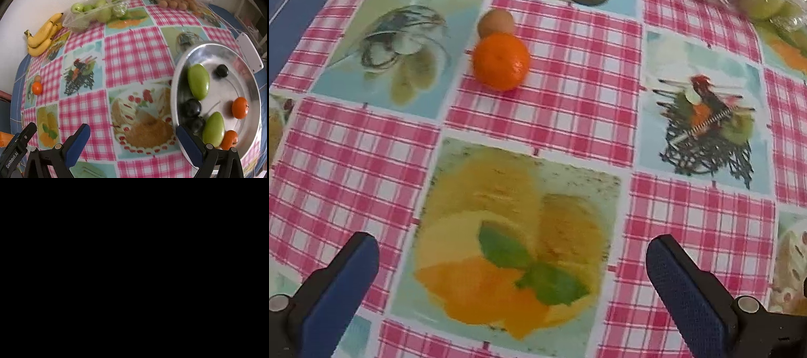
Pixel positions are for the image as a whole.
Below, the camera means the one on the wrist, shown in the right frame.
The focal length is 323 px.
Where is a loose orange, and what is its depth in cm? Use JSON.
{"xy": [500, 61], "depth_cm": 18.8}
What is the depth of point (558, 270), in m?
0.17
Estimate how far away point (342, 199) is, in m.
0.18
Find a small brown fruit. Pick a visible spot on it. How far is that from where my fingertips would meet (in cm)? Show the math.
Where the fingertips would meet: at (509, 223), depth ≈ 13.1 cm
Small brown fruit: at (495, 22), depth ≈ 20.7 cm
Forward = object depth − fingertip depth = 20.7 − 13.1 = 7.6 cm
Right of the fingertips ≈ -0.9 cm
Down from the fingertips ≈ -11.4 cm
Straight-line distance = √(forward² + right² + down²) = √(7.6² + (-0.9)² + (-11.4)²) = 13.7 cm
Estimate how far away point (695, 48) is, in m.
0.22
